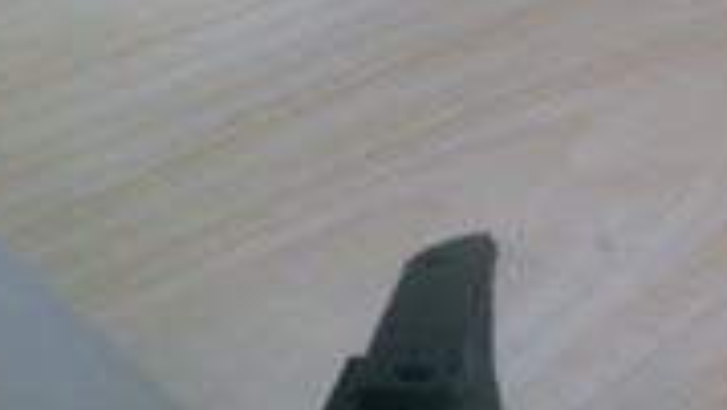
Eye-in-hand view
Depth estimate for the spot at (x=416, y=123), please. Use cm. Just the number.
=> 18.5
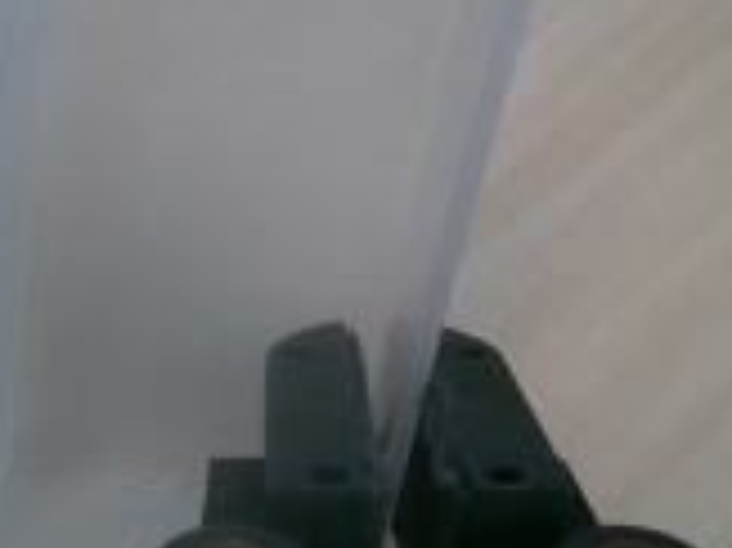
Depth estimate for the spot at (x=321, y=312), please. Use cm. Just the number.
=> 11.9
